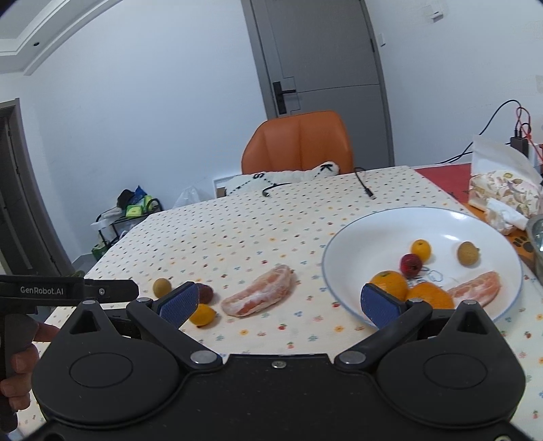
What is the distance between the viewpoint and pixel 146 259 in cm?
41.2

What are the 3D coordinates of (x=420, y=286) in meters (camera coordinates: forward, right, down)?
(0.175, 0.112, 0.050)

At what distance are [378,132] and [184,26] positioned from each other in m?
1.68

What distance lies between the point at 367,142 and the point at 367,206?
1.51 metres

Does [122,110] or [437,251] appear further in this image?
[122,110]

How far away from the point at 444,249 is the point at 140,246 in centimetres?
53.1

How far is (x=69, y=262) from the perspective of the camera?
2.10m

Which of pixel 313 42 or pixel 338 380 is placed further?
pixel 313 42

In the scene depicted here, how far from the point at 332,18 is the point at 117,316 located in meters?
2.01

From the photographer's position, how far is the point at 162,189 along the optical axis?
75.08 inches

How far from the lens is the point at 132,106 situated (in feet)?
5.29

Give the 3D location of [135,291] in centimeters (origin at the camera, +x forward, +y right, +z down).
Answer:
(18.9, -12.4, 5.9)

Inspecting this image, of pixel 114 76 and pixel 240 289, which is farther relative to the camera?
pixel 114 76

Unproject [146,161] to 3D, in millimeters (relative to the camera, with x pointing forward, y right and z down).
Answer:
(1807, -1067, -501)

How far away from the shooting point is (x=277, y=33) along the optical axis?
4.610ft

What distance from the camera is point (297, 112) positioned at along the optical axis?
1655 millimetres

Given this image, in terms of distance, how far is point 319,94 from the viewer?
159.5cm

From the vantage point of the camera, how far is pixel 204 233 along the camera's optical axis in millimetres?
461

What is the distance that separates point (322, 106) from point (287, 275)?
1648mm

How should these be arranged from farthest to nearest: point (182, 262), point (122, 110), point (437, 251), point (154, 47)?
1. point (122, 110)
2. point (154, 47)
3. point (182, 262)
4. point (437, 251)

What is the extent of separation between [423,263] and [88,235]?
284.1cm

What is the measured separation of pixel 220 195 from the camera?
6.025ft

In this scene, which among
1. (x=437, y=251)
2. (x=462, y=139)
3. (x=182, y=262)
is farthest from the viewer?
(x=462, y=139)
